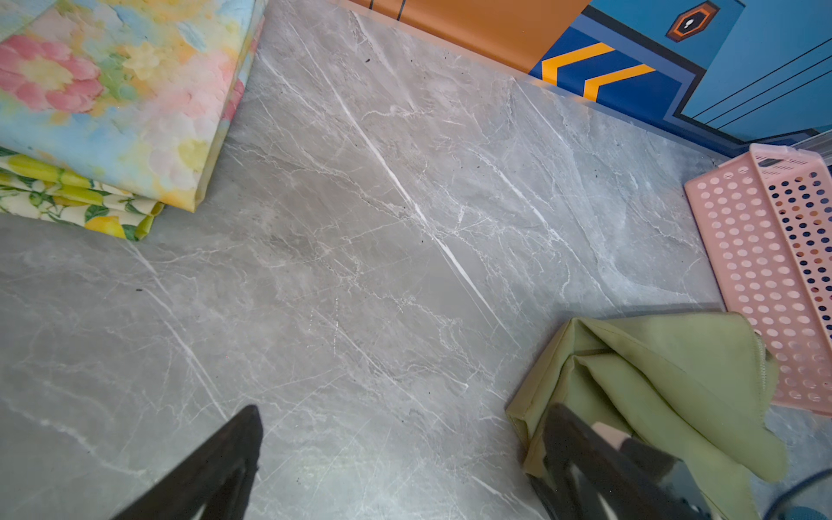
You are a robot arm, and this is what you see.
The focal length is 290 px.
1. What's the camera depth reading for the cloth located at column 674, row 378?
approx. 303 mm
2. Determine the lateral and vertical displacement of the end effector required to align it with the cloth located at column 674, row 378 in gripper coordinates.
right by 279 mm, down by 155 mm
